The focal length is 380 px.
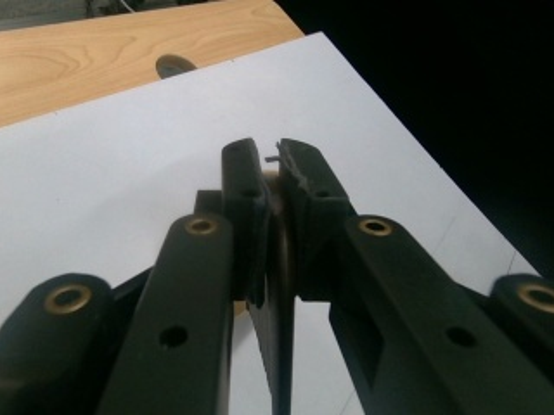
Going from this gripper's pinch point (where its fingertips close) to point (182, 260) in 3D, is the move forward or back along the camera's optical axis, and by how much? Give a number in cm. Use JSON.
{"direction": "back", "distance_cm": 3.8}

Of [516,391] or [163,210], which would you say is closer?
[516,391]

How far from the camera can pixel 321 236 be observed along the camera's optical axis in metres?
0.090

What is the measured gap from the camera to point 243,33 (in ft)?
1.531

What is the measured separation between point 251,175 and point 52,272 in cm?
17.6

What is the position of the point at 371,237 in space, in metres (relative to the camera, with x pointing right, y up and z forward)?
(0.019, -0.006, 0.079)

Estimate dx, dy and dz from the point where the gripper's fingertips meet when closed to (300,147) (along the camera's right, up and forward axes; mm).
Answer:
(12, 14, 9)

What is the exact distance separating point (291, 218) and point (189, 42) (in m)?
0.372

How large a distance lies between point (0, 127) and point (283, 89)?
10.89 inches

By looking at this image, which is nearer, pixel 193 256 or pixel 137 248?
pixel 193 256

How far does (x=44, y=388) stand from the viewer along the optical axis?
0.044m

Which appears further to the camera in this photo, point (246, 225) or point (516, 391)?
point (246, 225)

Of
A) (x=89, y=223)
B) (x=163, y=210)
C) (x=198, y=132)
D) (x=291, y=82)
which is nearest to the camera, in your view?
(x=89, y=223)

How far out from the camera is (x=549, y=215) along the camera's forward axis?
2.913ft

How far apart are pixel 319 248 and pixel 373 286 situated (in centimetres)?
2.4

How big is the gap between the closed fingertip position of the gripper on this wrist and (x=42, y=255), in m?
0.173

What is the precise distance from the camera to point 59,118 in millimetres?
258

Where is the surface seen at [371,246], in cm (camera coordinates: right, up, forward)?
(1.8, -0.8, 7.6)

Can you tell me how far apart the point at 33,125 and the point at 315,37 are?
38.8 cm

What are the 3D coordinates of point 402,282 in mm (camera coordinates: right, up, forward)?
(21, -13, 66)

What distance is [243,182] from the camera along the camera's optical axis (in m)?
0.094

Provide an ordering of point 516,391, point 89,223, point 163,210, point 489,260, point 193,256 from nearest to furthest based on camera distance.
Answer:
1. point 516,391
2. point 193,256
3. point 89,223
4. point 163,210
5. point 489,260

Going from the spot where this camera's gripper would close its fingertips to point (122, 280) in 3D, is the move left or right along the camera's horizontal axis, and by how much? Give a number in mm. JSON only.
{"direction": "left", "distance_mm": 93}

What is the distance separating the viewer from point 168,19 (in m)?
0.404

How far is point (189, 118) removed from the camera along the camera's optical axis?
32.4cm

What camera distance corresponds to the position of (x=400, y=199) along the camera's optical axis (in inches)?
17.24

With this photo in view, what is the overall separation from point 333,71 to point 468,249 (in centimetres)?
27.4
